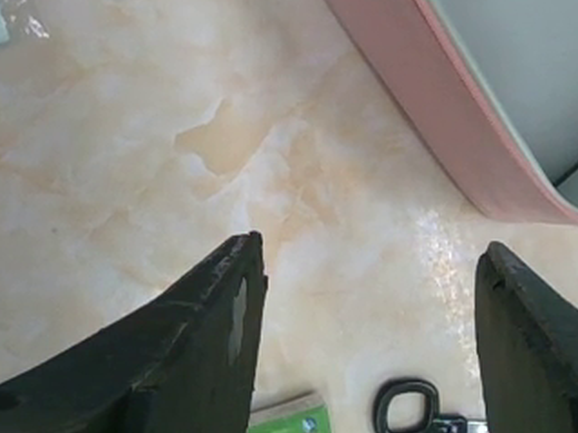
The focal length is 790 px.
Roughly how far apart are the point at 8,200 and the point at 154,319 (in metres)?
0.24

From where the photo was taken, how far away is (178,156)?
13.32 inches

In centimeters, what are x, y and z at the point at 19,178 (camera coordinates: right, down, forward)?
(-10.7, -1.6, 32.3)

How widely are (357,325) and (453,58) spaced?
0.14 metres

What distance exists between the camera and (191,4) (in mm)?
336

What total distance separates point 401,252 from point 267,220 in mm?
66

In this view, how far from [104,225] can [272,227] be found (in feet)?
0.23

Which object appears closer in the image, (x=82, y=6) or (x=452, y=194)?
(x=82, y=6)

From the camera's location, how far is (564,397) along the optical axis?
0.264ft

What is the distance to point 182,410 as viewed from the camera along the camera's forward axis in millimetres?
90

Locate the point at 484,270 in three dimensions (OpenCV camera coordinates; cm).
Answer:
(3.4, 0.9, 13.5)

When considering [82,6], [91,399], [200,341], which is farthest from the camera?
[82,6]

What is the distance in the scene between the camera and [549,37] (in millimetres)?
371

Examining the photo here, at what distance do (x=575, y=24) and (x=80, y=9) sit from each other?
0.23 meters

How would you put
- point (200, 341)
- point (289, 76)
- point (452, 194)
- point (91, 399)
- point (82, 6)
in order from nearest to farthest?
point (91, 399) < point (200, 341) < point (82, 6) < point (289, 76) < point (452, 194)

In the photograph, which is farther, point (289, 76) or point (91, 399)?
point (289, 76)

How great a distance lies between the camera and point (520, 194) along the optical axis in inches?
12.16

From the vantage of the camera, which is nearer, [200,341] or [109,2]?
[200,341]

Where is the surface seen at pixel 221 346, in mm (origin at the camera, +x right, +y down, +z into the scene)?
(-9, 18, 112)

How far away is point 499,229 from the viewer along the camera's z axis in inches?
14.91

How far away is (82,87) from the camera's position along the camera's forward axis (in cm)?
32.7

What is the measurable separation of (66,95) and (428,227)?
0.17 m

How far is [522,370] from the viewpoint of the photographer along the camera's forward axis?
102mm
